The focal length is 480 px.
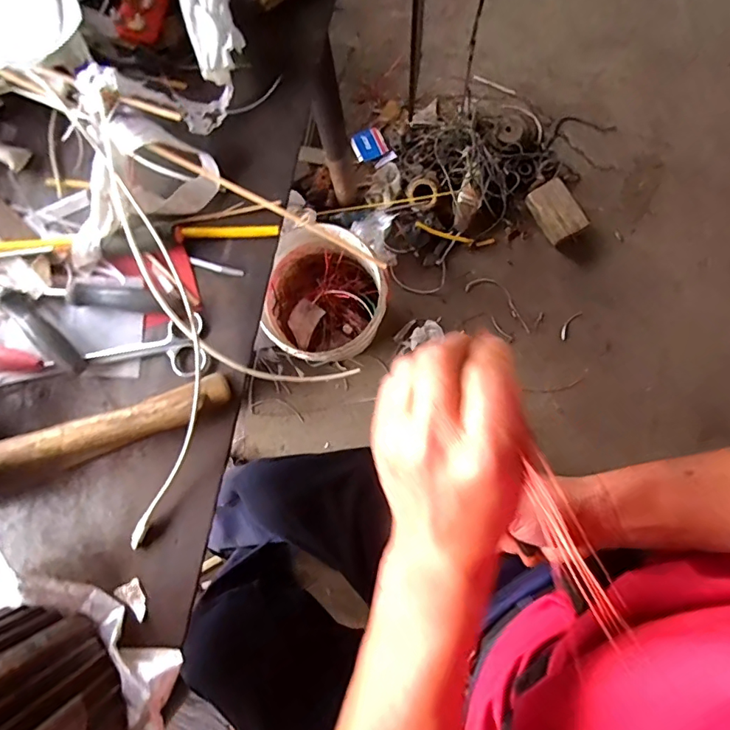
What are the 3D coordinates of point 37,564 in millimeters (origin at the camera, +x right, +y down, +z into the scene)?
(-285, 173, 418)

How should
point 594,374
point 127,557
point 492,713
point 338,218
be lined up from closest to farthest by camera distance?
point 492,713, point 127,557, point 594,374, point 338,218

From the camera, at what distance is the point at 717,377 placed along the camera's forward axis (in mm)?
971

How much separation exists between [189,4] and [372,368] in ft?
2.47

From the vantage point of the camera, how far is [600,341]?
3.340 feet

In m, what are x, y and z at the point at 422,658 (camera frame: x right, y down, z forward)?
(0.029, 0.149, 0.244)

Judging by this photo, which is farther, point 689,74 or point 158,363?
point 689,74

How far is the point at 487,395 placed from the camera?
0.743 feet

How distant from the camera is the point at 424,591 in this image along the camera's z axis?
25.7 centimetres

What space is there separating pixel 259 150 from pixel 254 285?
0.13 meters

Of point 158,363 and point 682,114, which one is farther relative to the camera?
point 682,114

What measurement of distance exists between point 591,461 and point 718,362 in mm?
343

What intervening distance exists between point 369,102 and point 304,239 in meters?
0.45

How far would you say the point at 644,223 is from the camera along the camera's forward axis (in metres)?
1.04

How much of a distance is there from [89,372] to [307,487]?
0.789 ft

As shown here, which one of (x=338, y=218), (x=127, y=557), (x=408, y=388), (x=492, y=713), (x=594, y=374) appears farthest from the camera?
(x=338, y=218)

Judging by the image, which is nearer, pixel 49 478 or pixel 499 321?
pixel 49 478

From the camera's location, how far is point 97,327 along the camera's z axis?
44.4 centimetres

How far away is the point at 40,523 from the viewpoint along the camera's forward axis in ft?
1.39

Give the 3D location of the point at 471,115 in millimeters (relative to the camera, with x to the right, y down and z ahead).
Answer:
(239, -559, 1076)

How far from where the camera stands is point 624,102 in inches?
44.26

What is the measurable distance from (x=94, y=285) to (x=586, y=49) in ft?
3.94

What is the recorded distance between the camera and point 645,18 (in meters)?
1.08
